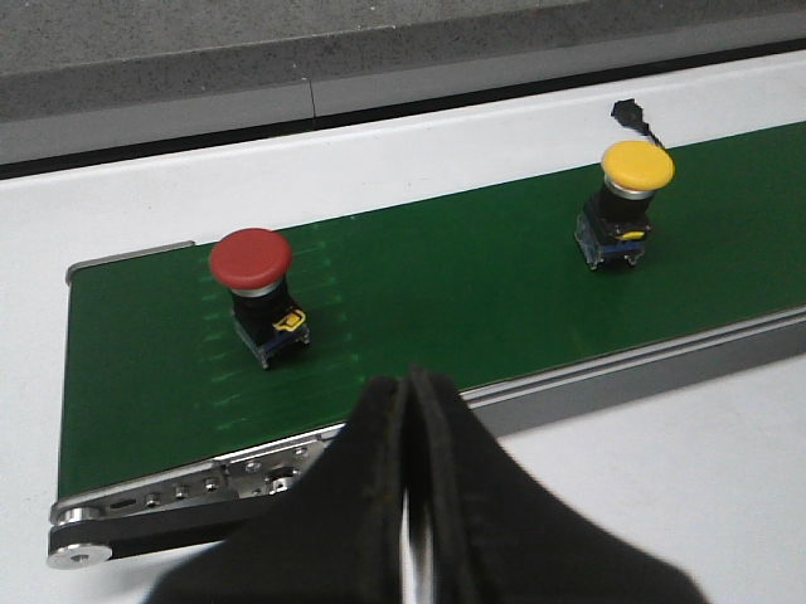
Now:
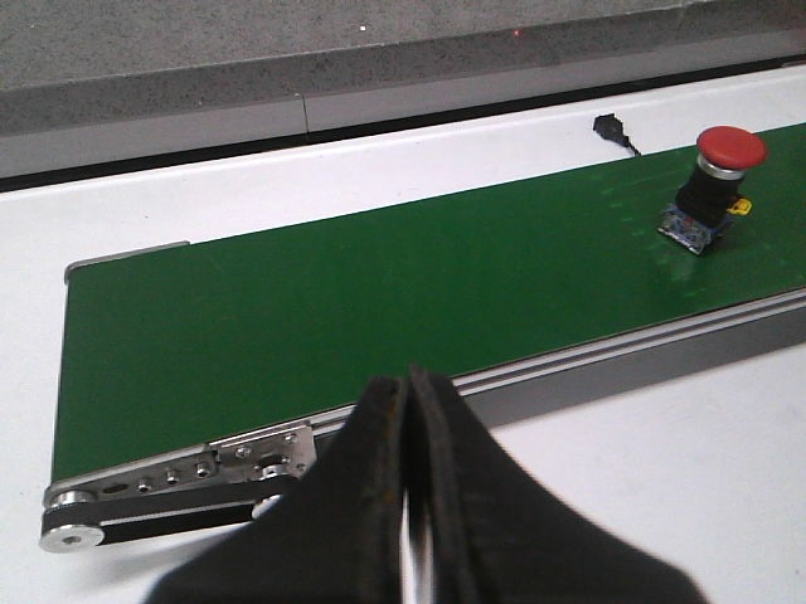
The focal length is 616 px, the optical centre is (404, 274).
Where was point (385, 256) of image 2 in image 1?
[397, 257]
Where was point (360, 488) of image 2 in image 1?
on the gripper
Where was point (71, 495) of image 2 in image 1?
[78, 512]
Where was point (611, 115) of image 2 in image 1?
[631, 100]
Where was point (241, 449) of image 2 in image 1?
[250, 464]
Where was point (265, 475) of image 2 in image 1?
[275, 488]
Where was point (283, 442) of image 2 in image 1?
[294, 455]
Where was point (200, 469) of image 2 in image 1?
[210, 485]
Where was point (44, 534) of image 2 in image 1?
[52, 552]
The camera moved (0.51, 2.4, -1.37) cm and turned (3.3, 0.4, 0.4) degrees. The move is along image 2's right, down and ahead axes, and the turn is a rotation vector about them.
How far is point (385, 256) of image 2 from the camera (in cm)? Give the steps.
Same point in image 1: (397, 257)
Lens distortion: small
Corrected for the turn = (397, 257) rotated by (-3.3, -0.4, -0.4) degrees = (393, 293)
Disparity in y = 293 - 256 = 37 px
Pixels from centre = 293 - 274 = 19 px
Depth = (focal length * move down - pixels from centre * move ahead) / disparity = (616 * 2.4 - 19 * (-1.37)) / 37 = (1478.4 - (-26.03)) / 37 = 1504.43 / 37 = 40.7 cm
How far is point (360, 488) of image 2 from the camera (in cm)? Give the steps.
Same point in image 1: it moves with the camera, so can't triangulate
Depth: about 7.7 cm
